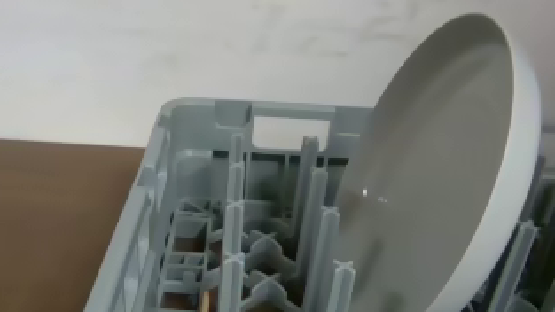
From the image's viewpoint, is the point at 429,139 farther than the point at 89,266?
No

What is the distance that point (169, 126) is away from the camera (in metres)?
0.421

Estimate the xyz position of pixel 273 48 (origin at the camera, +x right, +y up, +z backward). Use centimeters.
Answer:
(-0.6, 10.5, -59.3)

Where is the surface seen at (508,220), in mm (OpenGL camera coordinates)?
(93, -27, -252)

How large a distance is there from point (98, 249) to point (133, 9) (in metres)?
0.254

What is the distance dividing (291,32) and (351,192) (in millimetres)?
228

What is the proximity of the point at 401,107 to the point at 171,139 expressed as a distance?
0.546 feet

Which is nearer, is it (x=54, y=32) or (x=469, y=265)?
(x=469, y=265)

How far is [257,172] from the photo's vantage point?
0.492 meters

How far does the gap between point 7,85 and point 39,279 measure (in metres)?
0.282

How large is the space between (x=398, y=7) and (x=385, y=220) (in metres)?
0.276

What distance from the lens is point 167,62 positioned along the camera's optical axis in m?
0.591

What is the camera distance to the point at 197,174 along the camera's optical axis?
483 mm

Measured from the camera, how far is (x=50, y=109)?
60.2 cm

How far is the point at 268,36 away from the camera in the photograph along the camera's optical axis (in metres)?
0.588

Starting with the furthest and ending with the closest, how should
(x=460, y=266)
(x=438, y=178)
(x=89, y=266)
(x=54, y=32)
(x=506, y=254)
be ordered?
(x=54, y=32) > (x=89, y=266) > (x=506, y=254) > (x=438, y=178) > (x=460, y=266)

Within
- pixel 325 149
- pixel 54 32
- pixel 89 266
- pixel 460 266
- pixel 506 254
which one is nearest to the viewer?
pixel 460 266

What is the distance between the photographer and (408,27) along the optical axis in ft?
1.943

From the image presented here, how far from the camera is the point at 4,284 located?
1.257ft

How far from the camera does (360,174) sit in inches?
16.41

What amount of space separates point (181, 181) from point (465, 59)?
9.28 inches

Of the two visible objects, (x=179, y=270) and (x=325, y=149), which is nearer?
(x=179, y=270)

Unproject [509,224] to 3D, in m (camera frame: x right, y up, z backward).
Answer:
(0.094, -0.029, -0.252)
